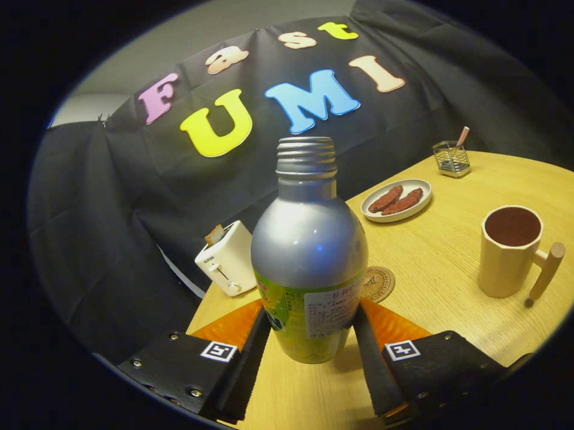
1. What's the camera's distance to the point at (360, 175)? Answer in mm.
747 mm
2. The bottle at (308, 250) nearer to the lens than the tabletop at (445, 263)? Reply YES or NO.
YES
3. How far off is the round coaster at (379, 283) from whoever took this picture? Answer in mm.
266 mm
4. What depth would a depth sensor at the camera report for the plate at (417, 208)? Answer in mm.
366 mm
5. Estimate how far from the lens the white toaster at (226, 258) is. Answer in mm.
423 mm
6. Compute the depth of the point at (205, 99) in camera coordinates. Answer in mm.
666 mm
